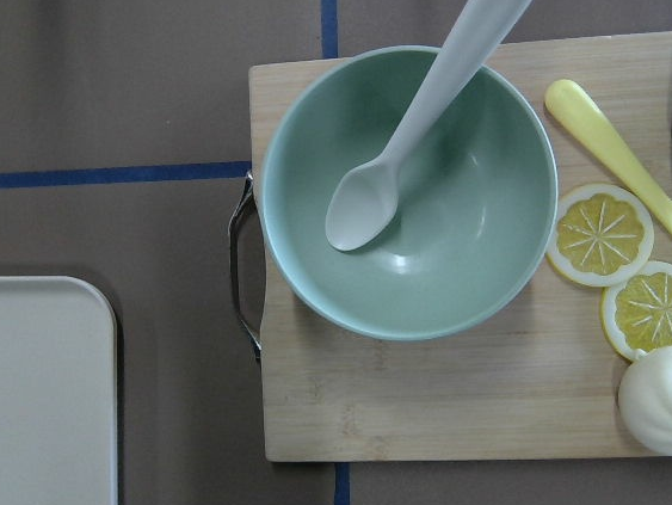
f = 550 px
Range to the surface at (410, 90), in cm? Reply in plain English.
Looks like 27.7 centimetres.
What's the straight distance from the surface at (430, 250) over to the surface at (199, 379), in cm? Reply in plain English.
The distance is about 16.9 centimetres.
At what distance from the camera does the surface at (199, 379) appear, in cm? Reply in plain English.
I'd say 35.3 centimetres.
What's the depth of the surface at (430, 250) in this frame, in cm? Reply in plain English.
30.2 centimetres.
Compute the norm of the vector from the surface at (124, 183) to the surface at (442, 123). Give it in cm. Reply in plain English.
Estimated: 20.7 centimetres.
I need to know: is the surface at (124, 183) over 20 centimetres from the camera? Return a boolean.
True
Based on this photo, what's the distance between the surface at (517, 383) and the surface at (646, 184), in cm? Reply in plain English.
The distance is about 13.6 centimetres.
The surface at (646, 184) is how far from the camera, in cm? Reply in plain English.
31.1 centimetres, roughly.
